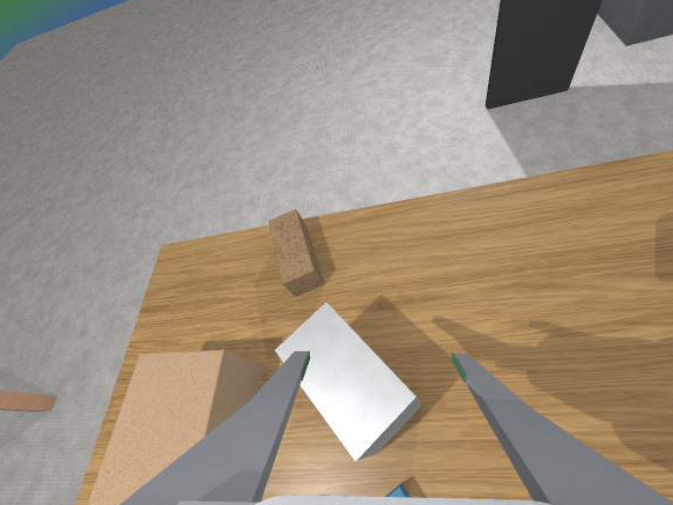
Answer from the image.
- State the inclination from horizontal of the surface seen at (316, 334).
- 0°.
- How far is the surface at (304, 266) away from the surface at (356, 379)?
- 139 mm.
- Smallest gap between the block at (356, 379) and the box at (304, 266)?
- 61 mm.
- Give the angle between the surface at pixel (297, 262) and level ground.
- 0°.
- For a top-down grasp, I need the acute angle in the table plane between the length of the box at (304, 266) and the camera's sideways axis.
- 74°.
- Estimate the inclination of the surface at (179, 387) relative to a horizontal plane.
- 0°.
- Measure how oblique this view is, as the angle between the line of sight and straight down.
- 36°.
